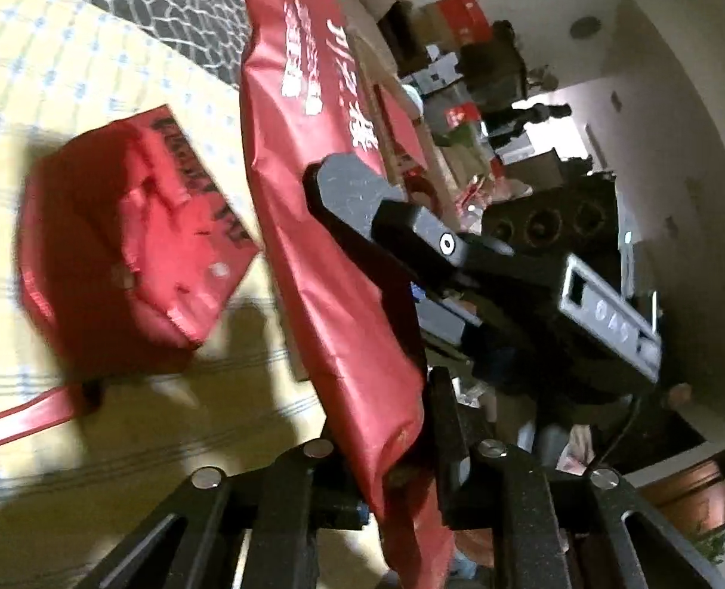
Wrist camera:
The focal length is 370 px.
How much distance separates the camera from point <700, 259> (inches)? A rough figure will do. Tell me briefly.
Around 88 inches.
Which is at a greater distance from the camera, point <481, 102> or point <380, 273>? Tell me briefly.
Point <481, 102> is the more distant one.
I'd like the distance from the camera to point <357, 362>. (Unit: inches) A rough figure will do. Tell me briefly.
The camera is 3 inches from point <357, 362>.
Is it point <323, 341> or point <222, 456> that's closer to the camera? Tell me briefly.
Point <323, 341>, it seems.
From point <222, 456>, how far is point <386, 354> (inches)? A rough figure will do. Tell me briefly.
roughly 7 inches
Distance of point <700, 259> relative to point <380, 273> (inches)? A rough figure will do. Tell me briefly.
They're about 145 inches apart.
Give me the range from the camera to point <386, 354>. (Unit: inches) A rough figure will do. Tell me briefly.
Its depth is about 3 inches.
Any idea how far point <323, 341> is from point <481, 102> (inches)? A rough figure will do. Tell me briefly.
It's about 123 inches.
